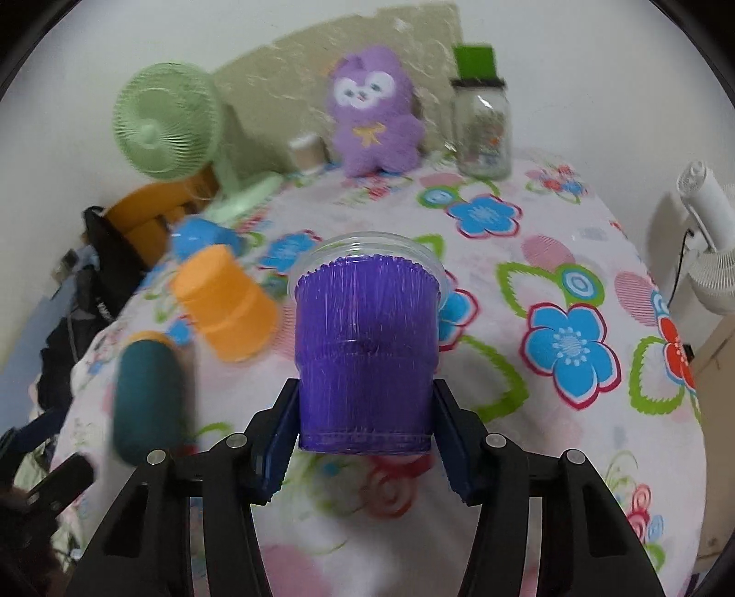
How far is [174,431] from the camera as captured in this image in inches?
6.19

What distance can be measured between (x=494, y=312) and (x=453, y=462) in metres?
0.141

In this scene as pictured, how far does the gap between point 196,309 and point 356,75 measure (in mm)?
394

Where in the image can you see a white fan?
[707,229]

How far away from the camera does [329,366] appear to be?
9.1cm

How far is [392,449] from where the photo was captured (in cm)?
8.2

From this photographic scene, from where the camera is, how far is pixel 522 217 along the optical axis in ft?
0.837

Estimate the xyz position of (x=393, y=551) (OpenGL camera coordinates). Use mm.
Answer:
(14, -123, -106)

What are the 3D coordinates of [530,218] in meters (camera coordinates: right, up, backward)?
(0.176, 0.102, -0.252)

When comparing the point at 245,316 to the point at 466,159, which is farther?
the point at 466,159

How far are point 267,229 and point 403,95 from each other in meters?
0.280

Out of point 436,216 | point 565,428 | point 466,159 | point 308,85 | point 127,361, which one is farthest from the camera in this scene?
point 308,85

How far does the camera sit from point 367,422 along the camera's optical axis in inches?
3.26

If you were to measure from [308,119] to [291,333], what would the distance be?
437mm

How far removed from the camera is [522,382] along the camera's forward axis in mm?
151

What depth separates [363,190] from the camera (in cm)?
37.0

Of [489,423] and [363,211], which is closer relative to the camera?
[489,423]

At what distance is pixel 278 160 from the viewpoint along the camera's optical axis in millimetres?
509
